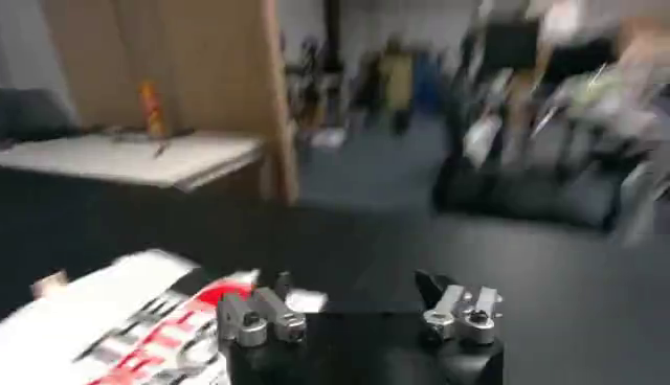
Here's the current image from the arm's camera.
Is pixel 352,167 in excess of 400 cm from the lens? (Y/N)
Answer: N
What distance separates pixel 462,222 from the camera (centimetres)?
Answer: 44.5 cm, roughly.
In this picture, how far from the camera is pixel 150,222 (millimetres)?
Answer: Roughly 552 mm.
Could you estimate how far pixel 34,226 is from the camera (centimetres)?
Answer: Around 59.5 cm.
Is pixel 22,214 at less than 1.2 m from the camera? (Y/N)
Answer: Y
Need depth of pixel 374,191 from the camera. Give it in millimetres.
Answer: I'd estimate 2518 mm.
